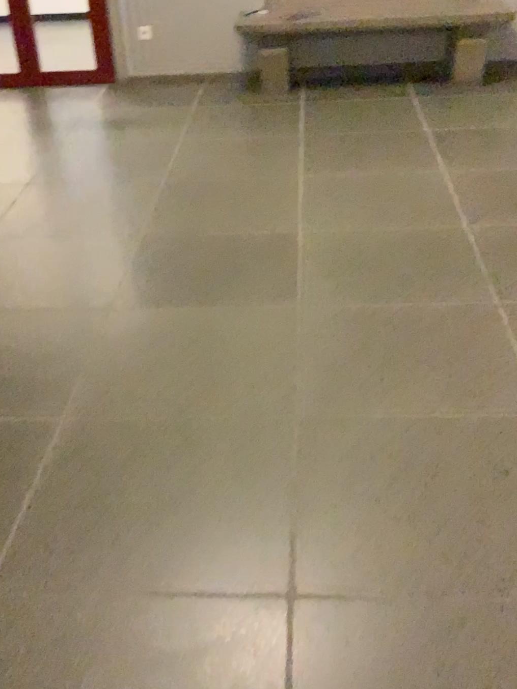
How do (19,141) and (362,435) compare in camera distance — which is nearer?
(362,435)

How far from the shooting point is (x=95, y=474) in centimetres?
216

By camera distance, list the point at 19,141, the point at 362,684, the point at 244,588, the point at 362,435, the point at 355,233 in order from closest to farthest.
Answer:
the point at 362,684 → the point at 244,588 → the point at 362,435 → the point at 355,233 → the point at 19,141

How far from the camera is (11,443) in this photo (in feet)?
7.50

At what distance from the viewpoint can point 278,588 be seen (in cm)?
178

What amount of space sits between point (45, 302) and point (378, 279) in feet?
4.08

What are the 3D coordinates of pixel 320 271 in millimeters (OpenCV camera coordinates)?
(240, -279, 3156)

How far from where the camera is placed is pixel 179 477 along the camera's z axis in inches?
83.8

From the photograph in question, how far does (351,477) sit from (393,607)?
0.44m

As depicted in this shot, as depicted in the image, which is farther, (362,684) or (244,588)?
(244,588)

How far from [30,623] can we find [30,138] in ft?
12.2

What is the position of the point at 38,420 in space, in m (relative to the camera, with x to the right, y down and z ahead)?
(-0.65, 0.22, 2.38)

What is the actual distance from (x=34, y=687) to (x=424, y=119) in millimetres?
4018

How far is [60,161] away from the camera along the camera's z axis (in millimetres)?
4477

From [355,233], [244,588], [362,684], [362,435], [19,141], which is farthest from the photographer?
[19,141]

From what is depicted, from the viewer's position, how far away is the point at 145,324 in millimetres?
2854

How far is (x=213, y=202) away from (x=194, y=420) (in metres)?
1.72

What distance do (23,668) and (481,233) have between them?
8.26 feet

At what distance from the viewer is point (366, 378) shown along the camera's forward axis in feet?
8.18

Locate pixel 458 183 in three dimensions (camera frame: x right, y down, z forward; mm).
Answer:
(942, -757, 3898)

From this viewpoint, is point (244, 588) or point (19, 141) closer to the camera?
point (244, 588)

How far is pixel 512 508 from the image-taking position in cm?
198

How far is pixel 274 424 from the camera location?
7.60 feet
